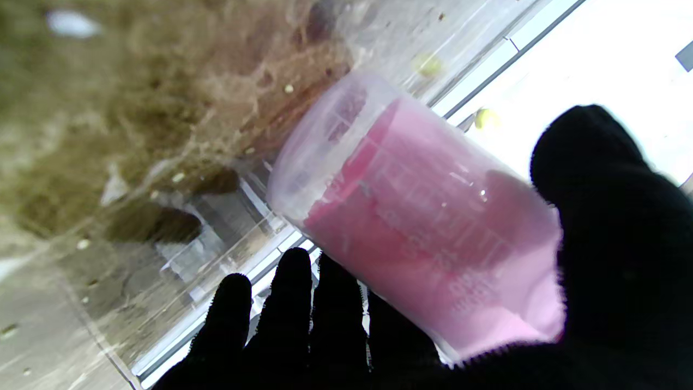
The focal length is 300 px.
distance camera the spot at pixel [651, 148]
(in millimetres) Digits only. 487
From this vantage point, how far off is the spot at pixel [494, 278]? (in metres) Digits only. 0.08
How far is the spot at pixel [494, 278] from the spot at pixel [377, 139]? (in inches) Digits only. 2
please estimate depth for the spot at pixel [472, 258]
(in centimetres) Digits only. 9
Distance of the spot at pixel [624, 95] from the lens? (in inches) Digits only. 19
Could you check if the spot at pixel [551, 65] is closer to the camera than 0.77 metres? Yes.
